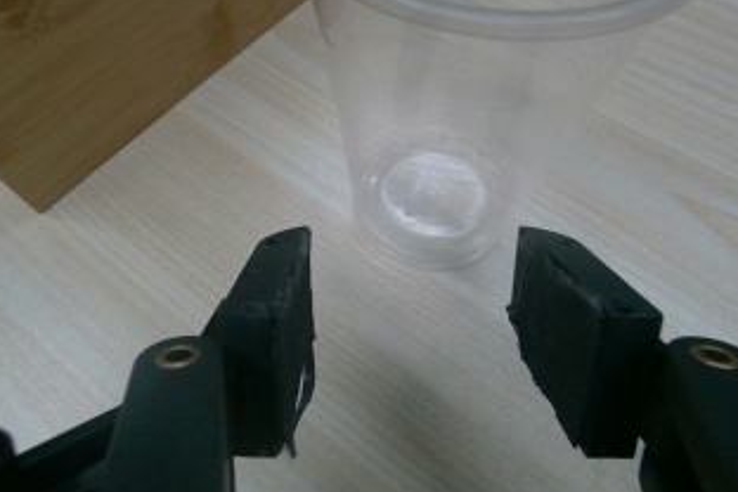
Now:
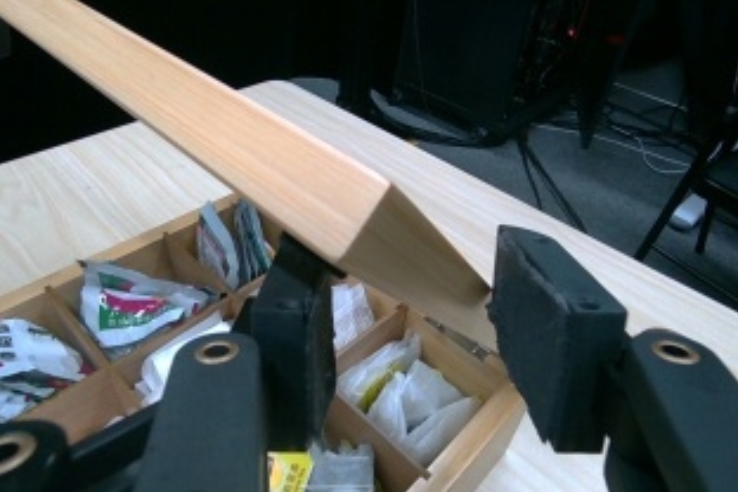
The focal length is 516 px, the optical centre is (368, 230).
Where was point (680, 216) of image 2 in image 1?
out of view
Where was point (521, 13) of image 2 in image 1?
out of view
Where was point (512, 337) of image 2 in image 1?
on the gripper
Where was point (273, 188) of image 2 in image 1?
moved
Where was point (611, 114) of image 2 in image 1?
out of view
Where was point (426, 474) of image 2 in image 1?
out of view
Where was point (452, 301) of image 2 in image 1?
moved
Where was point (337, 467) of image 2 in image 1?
out of view
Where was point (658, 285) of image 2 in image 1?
out of view
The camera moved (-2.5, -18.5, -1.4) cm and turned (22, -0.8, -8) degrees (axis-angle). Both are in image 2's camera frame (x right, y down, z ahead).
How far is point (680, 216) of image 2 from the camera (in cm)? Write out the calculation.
In image 1: out of view, so can't triangulate
Depth by eye ≈ 154.5 cm
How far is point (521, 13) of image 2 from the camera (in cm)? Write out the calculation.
In image 1: out of view, so can't triangulate
Depth by eye ≈ 153.1 cm
